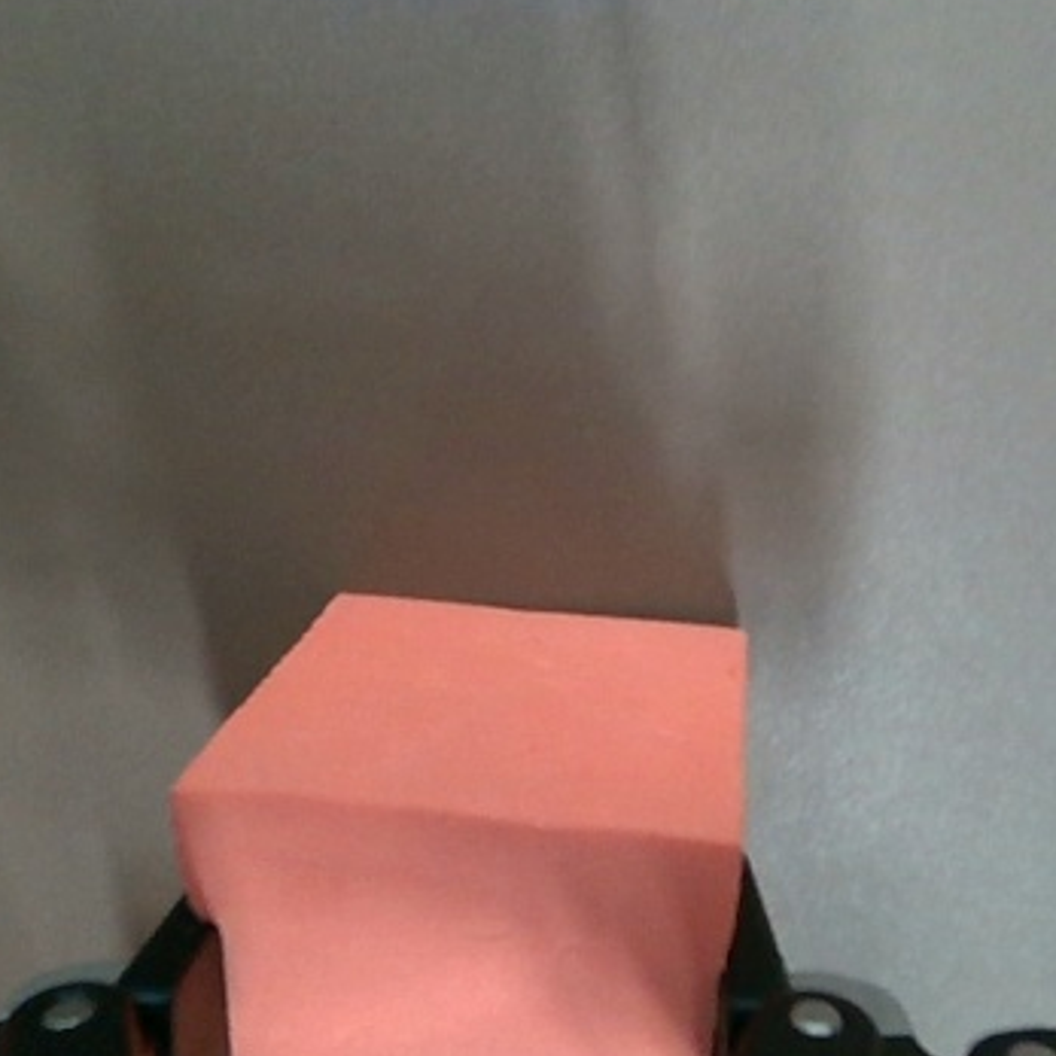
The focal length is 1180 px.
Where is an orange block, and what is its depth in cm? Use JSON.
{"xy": [461, 835], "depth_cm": 11.7}
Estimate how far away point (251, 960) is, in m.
0.12
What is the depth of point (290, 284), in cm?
16.5
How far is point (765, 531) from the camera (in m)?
0.17
